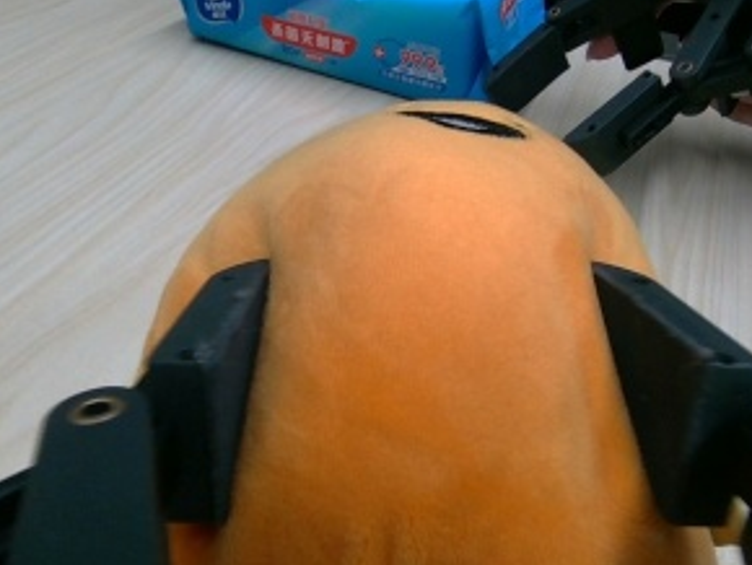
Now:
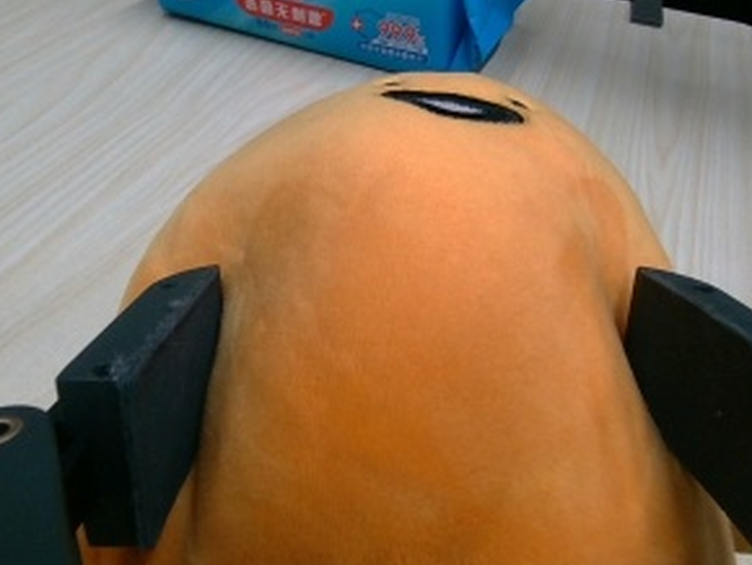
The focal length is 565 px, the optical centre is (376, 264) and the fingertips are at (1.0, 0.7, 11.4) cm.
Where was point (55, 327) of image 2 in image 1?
[78, 341]
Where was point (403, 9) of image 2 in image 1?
[424, 39]
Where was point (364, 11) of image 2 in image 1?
[386, 40]
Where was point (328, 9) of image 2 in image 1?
[351, 37]
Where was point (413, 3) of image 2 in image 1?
[434, 34]
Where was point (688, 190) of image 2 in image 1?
[701, 224]
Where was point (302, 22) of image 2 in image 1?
[325, 48]
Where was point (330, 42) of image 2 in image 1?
[352, 69]
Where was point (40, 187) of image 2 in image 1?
[69, 204]
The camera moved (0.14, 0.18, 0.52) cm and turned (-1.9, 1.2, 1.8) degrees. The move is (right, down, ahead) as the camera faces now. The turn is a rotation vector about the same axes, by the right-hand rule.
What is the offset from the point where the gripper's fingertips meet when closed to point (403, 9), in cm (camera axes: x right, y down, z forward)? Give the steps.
In image 1: (424, 39)
Lens distortion: small
With the camera's turn undone = (424, 39) rotated by (1.9, -1.2, -1.8) degrees = (405, 16)
Shift in y = 16 - 9 = 7 px, too small to triangulate
Estimated depth ≈ 28.3 cm
Right of the camera = (x - centre x) · depth / focal length = (403 - 376) · 28.3 / 565 = 1.4 cm
Down from the camera = (y - centre y) · depth / focal length = (9 - 264) · 28.3 / 565 = -12.8 cm
From the fingertips = (right, down, depth) - fingertips = (1.4, -12.8, 28.3) - (1.0, 0.7, 11.4) = (0.4, -13.5, 16.9) cm
Between the fingers? no
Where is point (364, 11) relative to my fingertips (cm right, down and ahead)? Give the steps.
In image 1: (386, 40)
Lens distortion: small
With the camera's turn undone = (386, 40) rotated by (1.9, -1.2, -1.8) degrees = (367, 18)
Shift in y = 18 - 11 = 7 px, too small to triangulate
Estimated depth ≈ 29.1 cm
Right of the camera = (x - centre x) · depth / focal length = (364 - 376) · 29.1 / 565 = -0.6 cm
Down from the camera = (y - centre y) · depth / focal length = (11 - 264) · 29.1 / 565 = -13.0 cm
From the fingertips = (right, down, depth) - fingertips = (-0.6, -13.0, 29.1) - (1.0, 0.7, 11.4) = (-1.6, -13.7, 17.7) cm
Between the fingers? no
